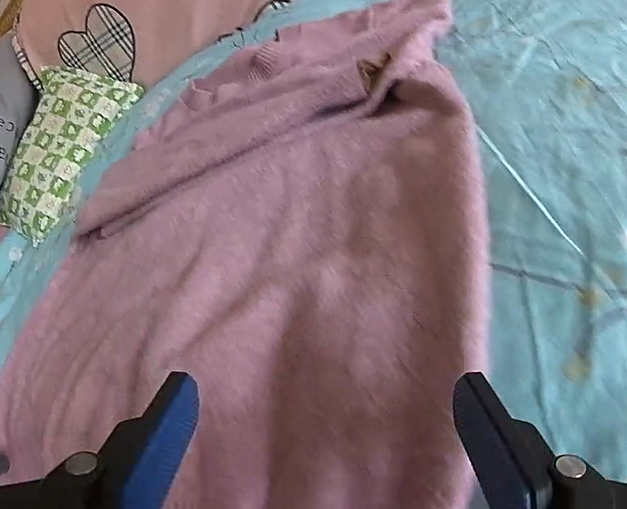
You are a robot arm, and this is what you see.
Report the depth value at pixel (114, 269).

About 15.1 inches.

Guess how far pixel (537, 231) is from the lens.

About 6.2 inches.

Compare the depth of pixel (544, 225) and pixel (338, 41). Which is farther?

Pixel (338, 41).

